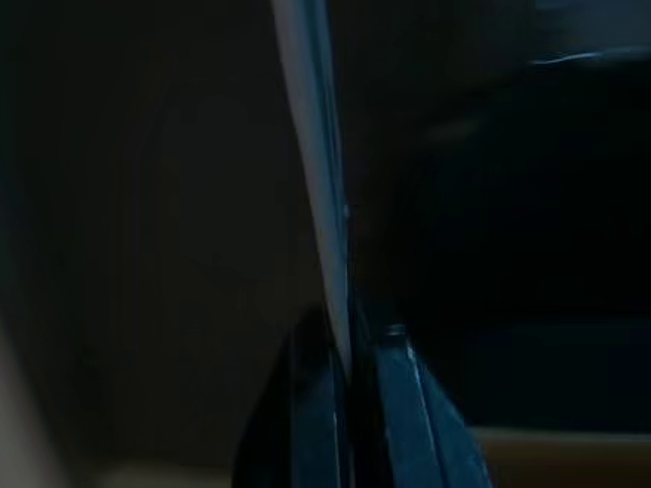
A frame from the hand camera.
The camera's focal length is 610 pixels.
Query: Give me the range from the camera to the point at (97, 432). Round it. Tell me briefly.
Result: 85 cm, roughly.
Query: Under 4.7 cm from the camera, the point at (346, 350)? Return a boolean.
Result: false
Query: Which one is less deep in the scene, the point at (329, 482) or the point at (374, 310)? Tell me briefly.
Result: The point at (329, 482), by the look of it.
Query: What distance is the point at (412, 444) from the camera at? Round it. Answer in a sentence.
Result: That's 7 cm.
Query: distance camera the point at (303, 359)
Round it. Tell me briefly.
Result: Close to 8 cm.
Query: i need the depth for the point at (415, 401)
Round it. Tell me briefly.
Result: Looks like 8 cm.
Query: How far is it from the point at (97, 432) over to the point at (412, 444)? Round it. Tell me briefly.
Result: Roughly 89 cm.
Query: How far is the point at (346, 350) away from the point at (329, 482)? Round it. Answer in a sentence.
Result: It comes to 2 cm.
